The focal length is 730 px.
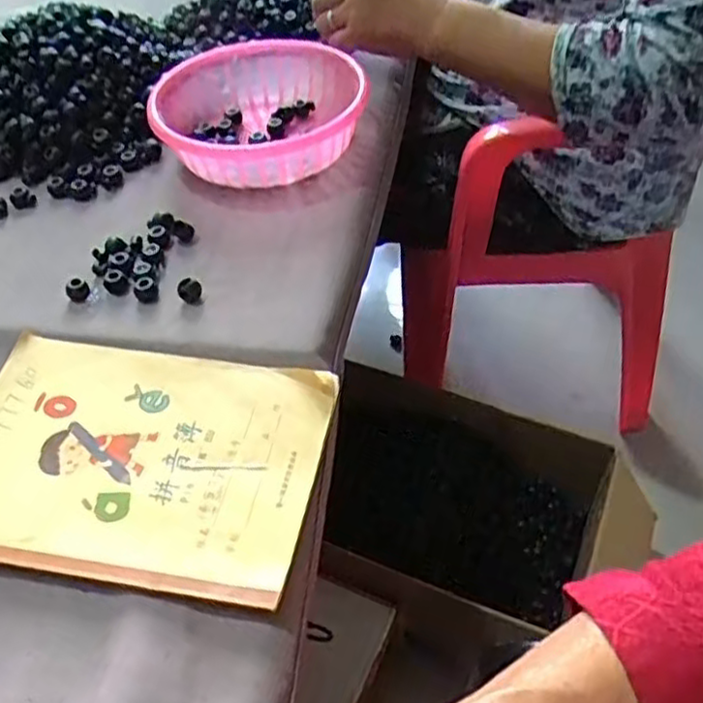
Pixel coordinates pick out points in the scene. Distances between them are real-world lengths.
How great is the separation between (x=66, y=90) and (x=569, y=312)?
616mm

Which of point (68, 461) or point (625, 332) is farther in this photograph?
point (625, 332)

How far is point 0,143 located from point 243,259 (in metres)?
0.26

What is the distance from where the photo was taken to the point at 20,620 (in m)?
0.36

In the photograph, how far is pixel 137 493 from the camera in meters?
0.40

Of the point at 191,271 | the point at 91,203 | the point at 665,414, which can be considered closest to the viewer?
the point at 191,271

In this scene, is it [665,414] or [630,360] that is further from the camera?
[665,414]

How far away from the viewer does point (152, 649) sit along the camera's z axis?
342 mm

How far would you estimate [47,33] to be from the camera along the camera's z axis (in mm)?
634

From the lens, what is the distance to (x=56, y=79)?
61.3cm

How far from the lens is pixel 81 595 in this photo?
0.36 meters

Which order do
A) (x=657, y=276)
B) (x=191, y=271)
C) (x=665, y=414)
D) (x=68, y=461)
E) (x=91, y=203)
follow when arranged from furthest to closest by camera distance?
(x=665, y=414) → (x=657, y=276) → (x=91, y=203) → (x=191, y=271) → (x=68, y=461)

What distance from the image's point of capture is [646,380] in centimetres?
116.6

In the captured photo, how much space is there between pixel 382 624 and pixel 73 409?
418mm

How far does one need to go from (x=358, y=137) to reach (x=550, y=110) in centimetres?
16.2

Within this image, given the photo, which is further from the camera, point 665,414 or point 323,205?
point 665,414

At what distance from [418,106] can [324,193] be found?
27.0 centimetres

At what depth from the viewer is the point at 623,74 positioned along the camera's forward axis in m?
0.55

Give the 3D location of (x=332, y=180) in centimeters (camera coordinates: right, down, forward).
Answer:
(-1.5, -13.2, 56.2)

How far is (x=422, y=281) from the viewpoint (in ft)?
2.92

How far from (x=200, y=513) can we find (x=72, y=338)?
165mm

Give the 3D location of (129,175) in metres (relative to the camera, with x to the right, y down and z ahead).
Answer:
(-0.183, -0.144, 0.597)

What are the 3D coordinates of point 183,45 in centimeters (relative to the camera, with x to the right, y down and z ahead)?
(-16.8, -30.6, 72.4)
